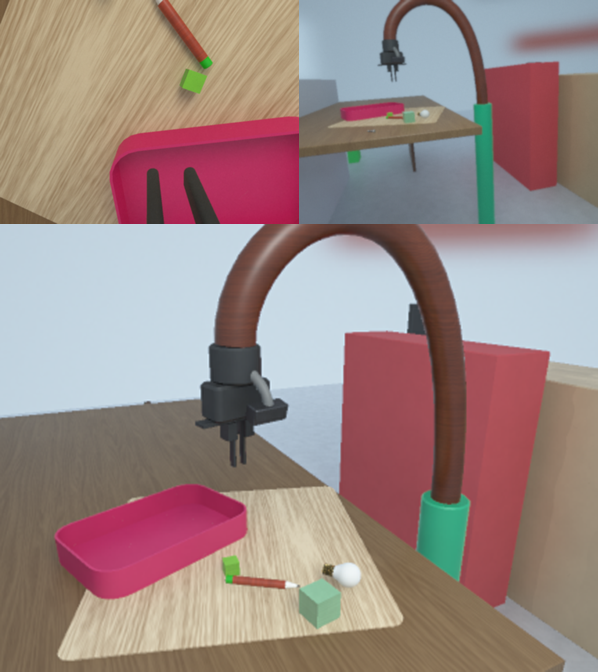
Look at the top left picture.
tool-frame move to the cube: right 4.0 centimeters, then up 3.6 centimeters, then forward 13.0 centimeters
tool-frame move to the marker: right 3.0 centimeters, then up 8.7 centimeters, then forward 13.7 centimeters
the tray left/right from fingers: right 9.3 centimeters
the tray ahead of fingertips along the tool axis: 15.2 centimeters
